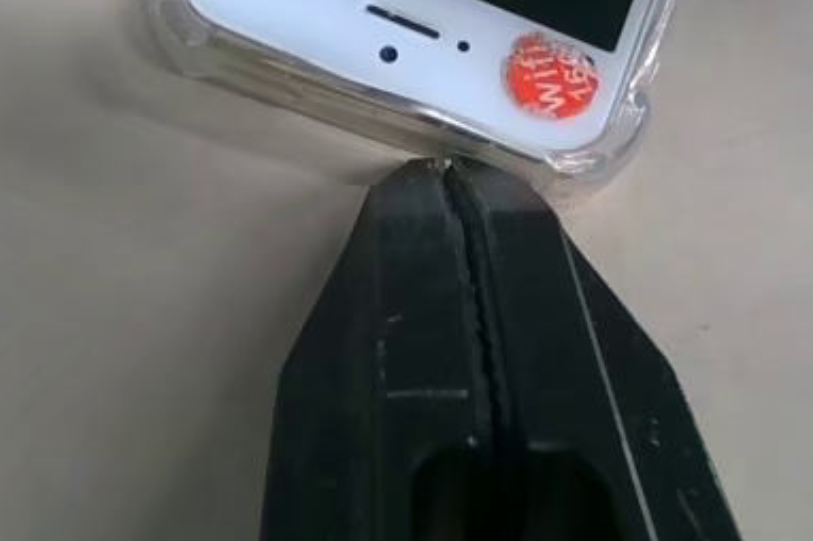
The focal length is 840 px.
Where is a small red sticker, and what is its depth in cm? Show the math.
Position in the image: (552, 77)
Edges: (506, 60), (592, 98)
Size in pixels = sqrt((592 - 506)^2 + (98 - 60)^2) = 94 px
Real size ≈ 1.1 cm
Distance from the camera = focal length * real size / size in pixels = 840 * 1.1 / 94 = 9.8 cm
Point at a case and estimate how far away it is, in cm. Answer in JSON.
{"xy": [203, 50], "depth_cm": 9.9}
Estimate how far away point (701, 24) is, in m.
0.109
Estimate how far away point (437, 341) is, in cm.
6.3
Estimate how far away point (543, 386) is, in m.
0.061
